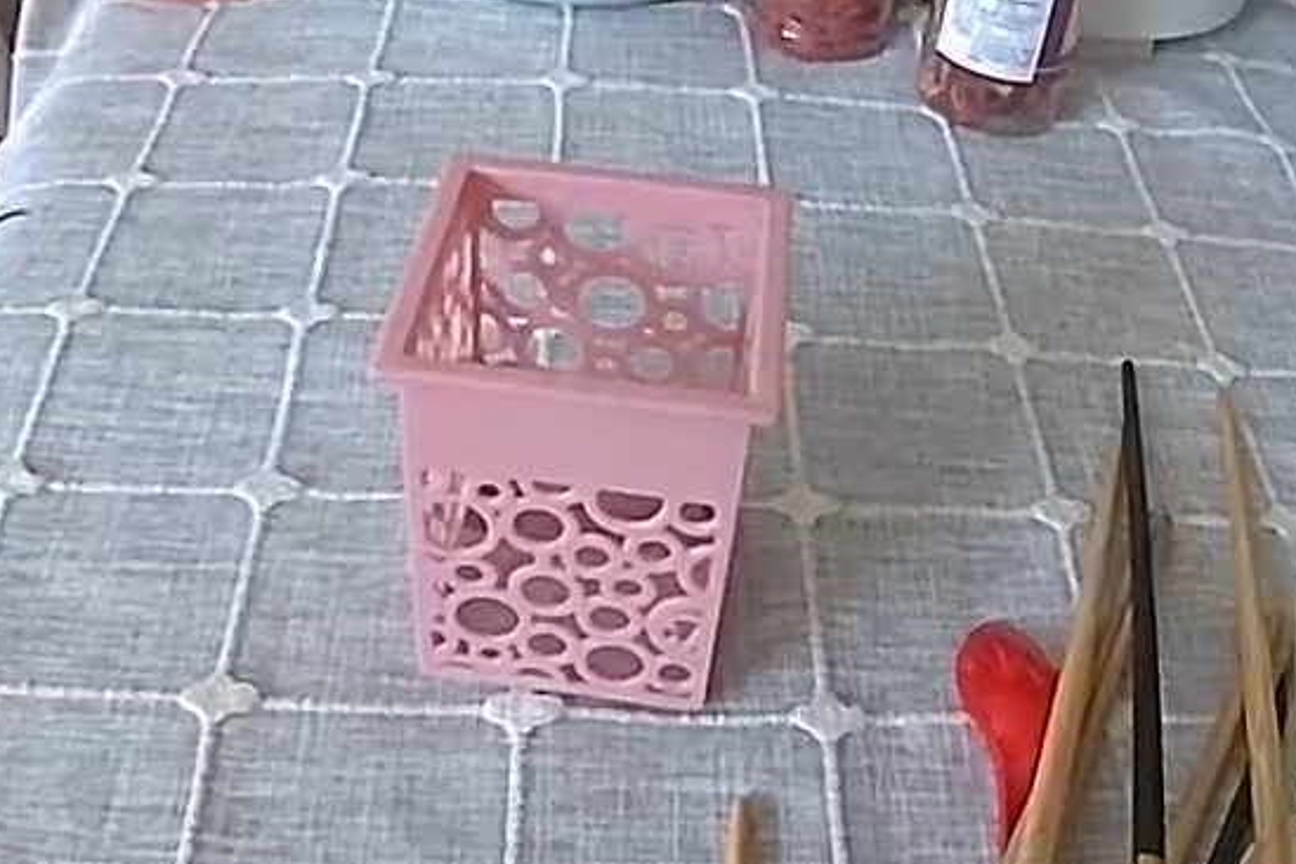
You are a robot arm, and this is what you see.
Question: Starting from the middle of the photo, should the arm slide left or right to avoid the red spoon at pixel x=1004, y=673?
Answer: left

Question: In a 1x2 grid whose cells are indexed by decreasing x, which cell contains the red spoon at pixel x=1004, y=673, column 1 or column 0?
Answer: column 0

